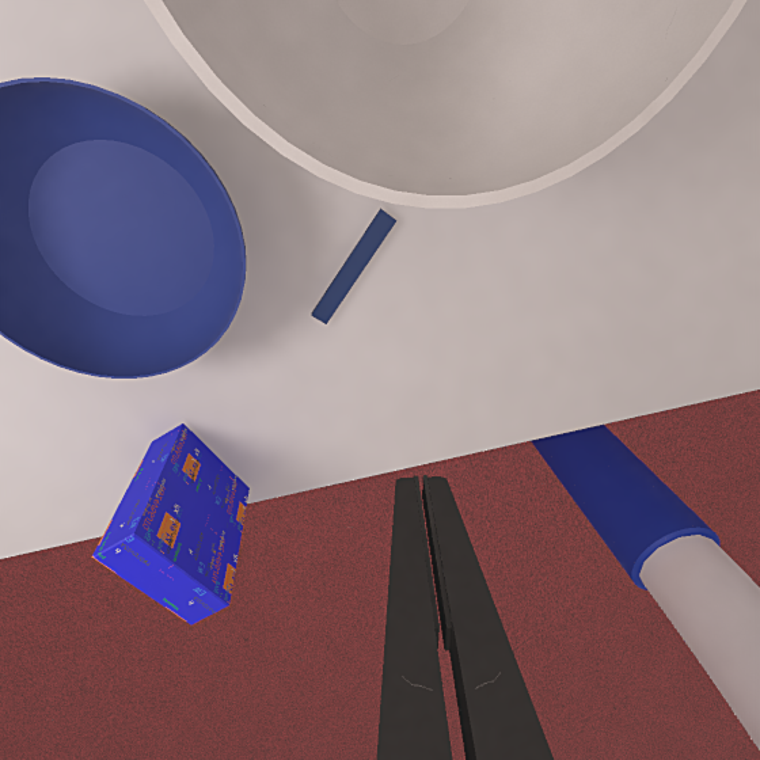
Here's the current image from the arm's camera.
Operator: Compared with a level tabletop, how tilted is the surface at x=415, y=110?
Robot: About 54°.
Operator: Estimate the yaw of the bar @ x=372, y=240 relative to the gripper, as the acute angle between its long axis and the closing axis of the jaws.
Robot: About 53°.
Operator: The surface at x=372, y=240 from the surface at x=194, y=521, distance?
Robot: About 19.8 cm.
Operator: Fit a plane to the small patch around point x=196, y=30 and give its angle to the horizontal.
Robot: About 78°.
